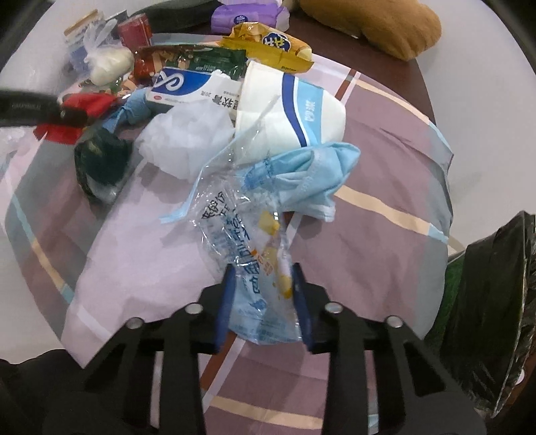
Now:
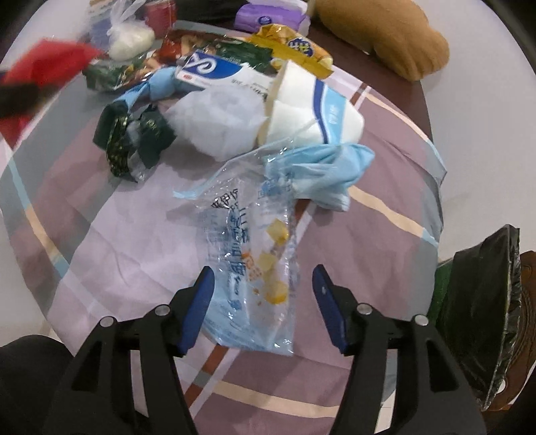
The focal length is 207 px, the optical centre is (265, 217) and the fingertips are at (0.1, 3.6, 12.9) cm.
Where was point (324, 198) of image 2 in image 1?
[305, 210]
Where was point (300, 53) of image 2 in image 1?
[277, 49]
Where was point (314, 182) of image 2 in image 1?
[291, 194]
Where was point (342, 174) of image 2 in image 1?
[320, 183]
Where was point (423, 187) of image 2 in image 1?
[427, 177]
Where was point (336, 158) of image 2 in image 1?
[311, 166]
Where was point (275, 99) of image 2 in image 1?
[238, 108]
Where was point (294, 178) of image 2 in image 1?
[271, 190]
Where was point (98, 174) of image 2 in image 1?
[83, 207]
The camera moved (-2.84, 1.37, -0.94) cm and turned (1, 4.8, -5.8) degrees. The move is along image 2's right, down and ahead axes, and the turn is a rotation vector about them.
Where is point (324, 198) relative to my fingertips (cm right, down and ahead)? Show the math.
Same point in image 1: (305, 210)
Lens distortion: small
Corrected for the turn = (305, 210) rotated by (-1, -4.8, 5.8) degrees = (288, 217)
Shift in x = 288 - 324 = -36 px
Pixels from centre = 288 - 265 = 23 px
Depth = (focal length * move right - pixels from centre * move ahead) / shift = (207 * (-2.84) - 23 * (-0.94)) / (-36) = (-587.88 - (-21.62)) / (-36) = -566.26 / (-36) = 15.7 cm
Right of the camera = (x - centre x) * depth / focal length = (324 - 265) * 15.7 / 207 = 4.5 cm
Down from the camera = (y - centre y) * depth / focal length = (198 - 217) * 15.7 / 207 = -1.4 cm
Offset = (right, down, depth) - fingertips = (4.5, -1.4, 15.7) - (0.1, 3.6, 12.9) = (4.4, -5.0, 2.8) cm
Between the fingers? no
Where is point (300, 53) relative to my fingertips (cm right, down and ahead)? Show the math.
Same point in image 1: (277, 49)
Lens distortion: too large to triangulate
Depth by eye ≈ 19.7 cm
Right of the camera ≈ 4.5 cm
Down from the camera ≈ -20.8 cm
Offset = (right, down, depth) - fingertips = (4.5, -20.8, 19.7) - (0.1, 3.6, 12.9) = (4.4, -24.4, 6.8) cm
Between the fingers? no
